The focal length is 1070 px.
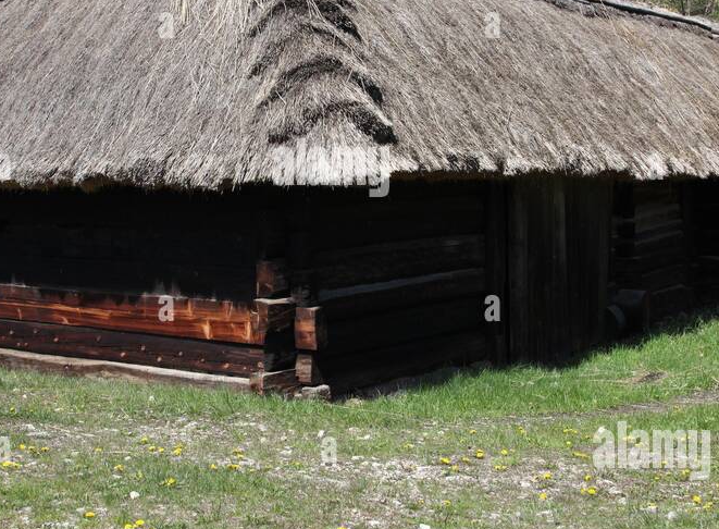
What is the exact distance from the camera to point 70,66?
987cm

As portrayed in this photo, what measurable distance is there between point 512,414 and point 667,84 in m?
6.43

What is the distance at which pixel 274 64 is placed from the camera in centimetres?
838

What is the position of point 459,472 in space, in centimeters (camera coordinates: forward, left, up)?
(662, -61, -127)

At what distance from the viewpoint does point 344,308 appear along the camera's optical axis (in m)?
8.88

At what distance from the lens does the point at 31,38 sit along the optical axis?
34.8 ft

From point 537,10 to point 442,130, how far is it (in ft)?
13.8

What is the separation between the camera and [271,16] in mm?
8646

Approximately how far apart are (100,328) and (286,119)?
3.03m

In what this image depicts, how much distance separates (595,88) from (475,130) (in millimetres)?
2987

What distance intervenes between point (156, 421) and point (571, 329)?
5.47 meters

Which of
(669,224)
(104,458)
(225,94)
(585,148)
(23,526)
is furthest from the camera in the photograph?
(669,224)

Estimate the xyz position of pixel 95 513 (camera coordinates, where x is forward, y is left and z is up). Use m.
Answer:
(5.58, 1.38, -1.29)

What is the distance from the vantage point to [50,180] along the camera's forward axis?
29.4ft

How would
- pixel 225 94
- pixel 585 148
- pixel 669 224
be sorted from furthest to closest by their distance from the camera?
pixel 669 224 → pixel 585 148 → pixel 225 94

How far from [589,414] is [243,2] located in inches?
175

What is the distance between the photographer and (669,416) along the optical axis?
821cm

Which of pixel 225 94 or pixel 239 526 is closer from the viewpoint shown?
pixel 239 526

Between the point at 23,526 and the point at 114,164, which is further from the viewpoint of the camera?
the point at 114,164

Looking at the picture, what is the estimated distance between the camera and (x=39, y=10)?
11.0 metres

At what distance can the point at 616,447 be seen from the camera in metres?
7.31

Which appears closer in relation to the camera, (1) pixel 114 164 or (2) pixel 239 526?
(2) pixel 239 526

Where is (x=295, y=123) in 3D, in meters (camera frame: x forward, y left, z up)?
(7.92, 0.48, 1.05)
